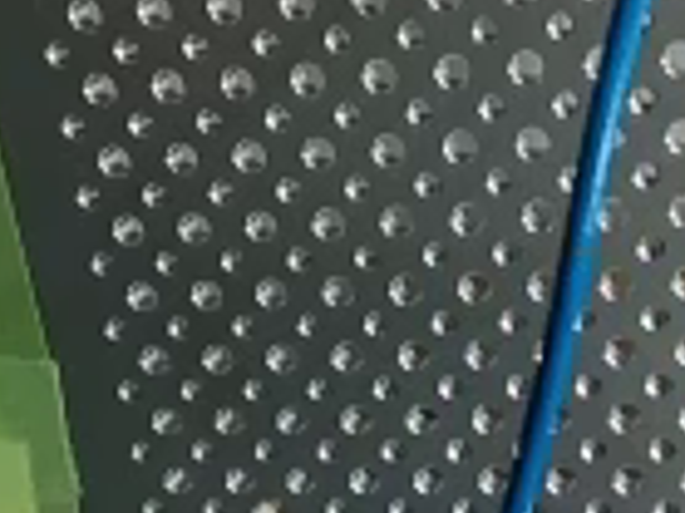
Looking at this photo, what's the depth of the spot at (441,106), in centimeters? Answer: 40.0 centimeters.
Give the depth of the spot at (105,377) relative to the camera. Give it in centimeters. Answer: 45.7 centimeters.
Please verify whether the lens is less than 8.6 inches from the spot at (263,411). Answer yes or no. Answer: No.
